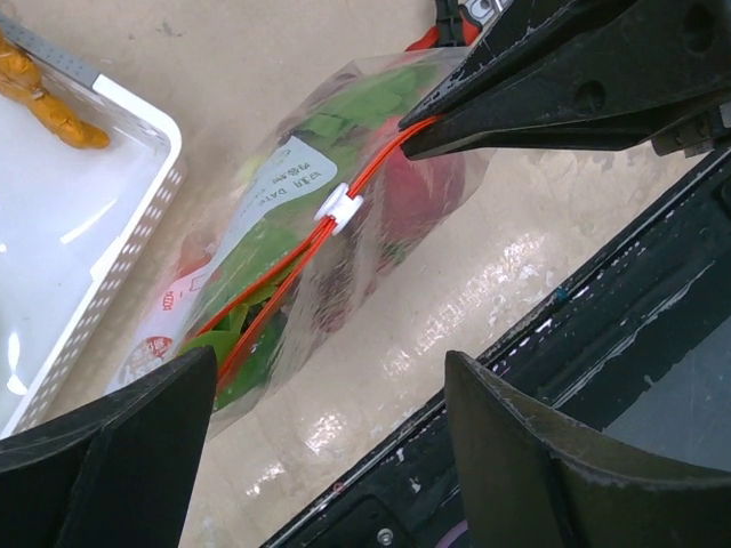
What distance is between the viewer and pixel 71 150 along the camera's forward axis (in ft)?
1.211

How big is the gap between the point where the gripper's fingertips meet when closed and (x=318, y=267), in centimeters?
3.7

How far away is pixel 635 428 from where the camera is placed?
0.450 metres

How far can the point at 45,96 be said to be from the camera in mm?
323

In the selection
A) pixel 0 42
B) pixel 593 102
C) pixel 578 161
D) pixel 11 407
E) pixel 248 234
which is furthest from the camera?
pixel 578 161

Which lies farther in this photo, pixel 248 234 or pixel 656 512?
pixel 248 234

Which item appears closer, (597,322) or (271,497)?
(271,497)

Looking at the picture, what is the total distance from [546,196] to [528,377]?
0.160 meters

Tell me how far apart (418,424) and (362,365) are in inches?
2.78

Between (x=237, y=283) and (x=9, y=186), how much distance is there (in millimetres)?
301

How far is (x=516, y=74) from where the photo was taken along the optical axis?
0.136 meters

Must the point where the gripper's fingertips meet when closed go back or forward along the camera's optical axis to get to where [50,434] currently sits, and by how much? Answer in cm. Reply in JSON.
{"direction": "back", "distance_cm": 6.8}

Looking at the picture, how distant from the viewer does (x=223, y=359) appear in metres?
0.156

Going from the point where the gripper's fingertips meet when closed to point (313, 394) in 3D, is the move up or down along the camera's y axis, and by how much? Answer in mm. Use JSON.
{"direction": "down", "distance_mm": 75}

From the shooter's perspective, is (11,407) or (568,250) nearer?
(11,407)

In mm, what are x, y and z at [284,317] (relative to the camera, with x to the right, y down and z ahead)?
(-28, 15, 170)

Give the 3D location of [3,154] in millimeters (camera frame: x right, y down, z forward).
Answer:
(-273, -90, 361)

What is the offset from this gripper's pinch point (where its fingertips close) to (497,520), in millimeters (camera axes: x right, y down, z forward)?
(36, 22, -54)

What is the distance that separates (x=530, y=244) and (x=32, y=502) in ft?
1.392

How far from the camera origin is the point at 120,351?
380 millimetres

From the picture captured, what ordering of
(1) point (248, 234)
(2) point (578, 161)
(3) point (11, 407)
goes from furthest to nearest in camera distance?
(2) point (578, 161), (3) point (11, 407), (1) point (248, 234)

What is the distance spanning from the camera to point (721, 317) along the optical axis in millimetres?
461

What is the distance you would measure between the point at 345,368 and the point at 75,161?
26.7cm

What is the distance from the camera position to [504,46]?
0.135 meters

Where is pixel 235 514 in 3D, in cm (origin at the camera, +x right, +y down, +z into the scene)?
(-10.7, 19.7, 39.9)

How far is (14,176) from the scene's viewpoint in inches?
14.28

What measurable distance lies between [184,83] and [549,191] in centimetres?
32.1
